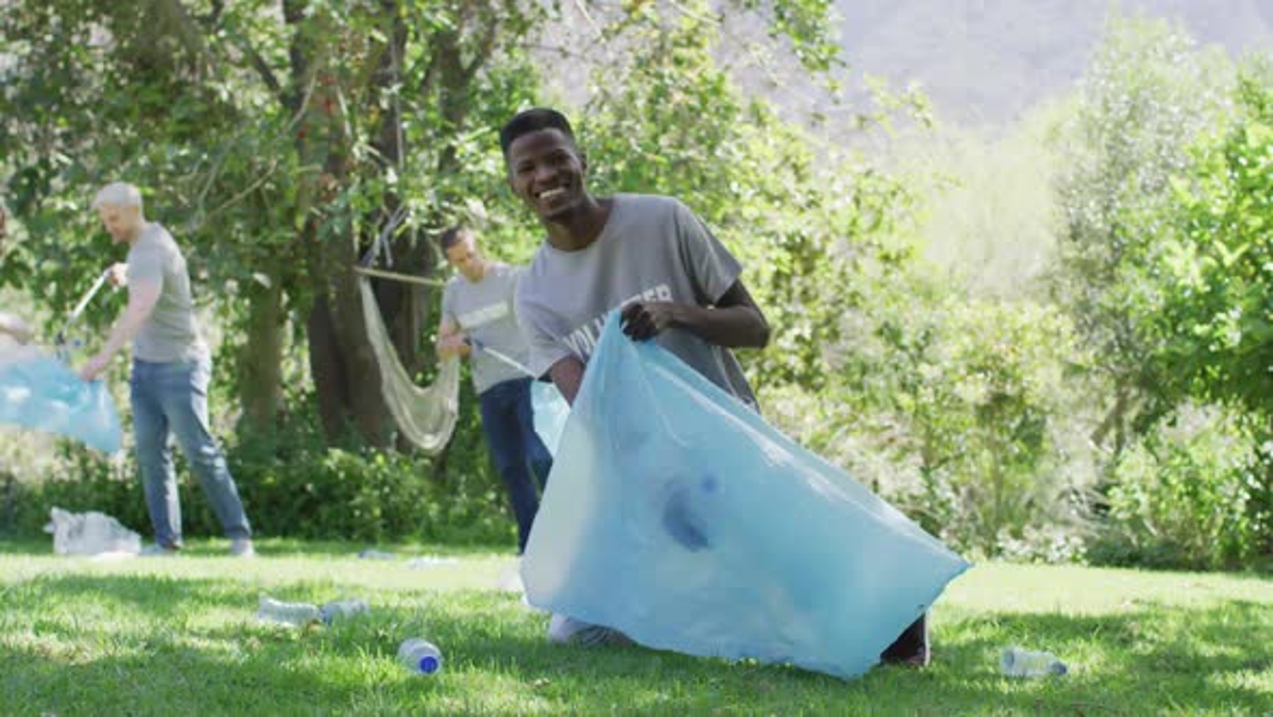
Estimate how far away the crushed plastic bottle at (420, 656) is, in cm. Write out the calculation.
Edge pixels: (397, 656), (442, 656)
Real size ≈ 10.3 cm
Size in pixels = 442 - 397 = 45 px
Focal length ≈ 1550 px
Distance from the camera = focal length · real size / size in pixels = 1550 · 10.3 / 45 = 354.8 cm
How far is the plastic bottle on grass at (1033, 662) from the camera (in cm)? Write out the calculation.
Edge pixels: (999, 661), (1067, 666)
Real size ≈ 16.6 cm
Size in pixels = √((1067 - 999)² + (666 - 661)²) = 68 px
Distance from the camera = focal length · real size / size in pixels = 1550 · 16.6 / 68 = 378.4 cm
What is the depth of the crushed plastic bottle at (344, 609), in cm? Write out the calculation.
Edge pixels: (320, 615), (367, 603)
Real size ≈ 14.2 cm
Size in pixels = √((367 - 320)² + (615 - 603)²) = 49 px
Distance from the camera = focal length · real size / size in pixels = 1550 · 14.2 / 49 = 449.2 cm
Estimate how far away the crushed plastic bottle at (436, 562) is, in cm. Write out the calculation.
Edge pixels: (407, 562), (458, 560)
Real size ≈ 24.6 cm
Size in pixels = √((458 - 407)² + (562 - 560)²) = 51 px
Distance from the camera = focal length · real size / size in pixels = 1550 · 24.6 / 51 = 747.6 cm
